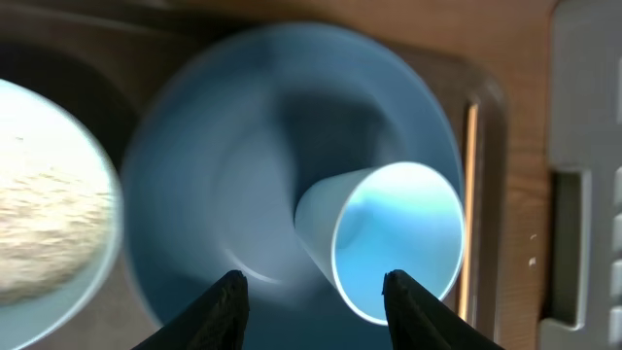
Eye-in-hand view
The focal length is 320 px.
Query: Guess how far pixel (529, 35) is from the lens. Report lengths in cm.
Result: It's about 29.9 centimetres away.
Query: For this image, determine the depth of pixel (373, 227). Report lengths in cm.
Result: The depth is 22.0 centimetres.
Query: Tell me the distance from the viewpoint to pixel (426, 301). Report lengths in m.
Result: Estimated at 0.071 metres.
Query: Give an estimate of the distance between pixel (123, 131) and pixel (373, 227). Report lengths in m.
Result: approx 0.169 metres
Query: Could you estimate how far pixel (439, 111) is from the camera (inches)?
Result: Roughly 8.1 inches.
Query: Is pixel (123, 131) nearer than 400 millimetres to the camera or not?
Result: Yes.
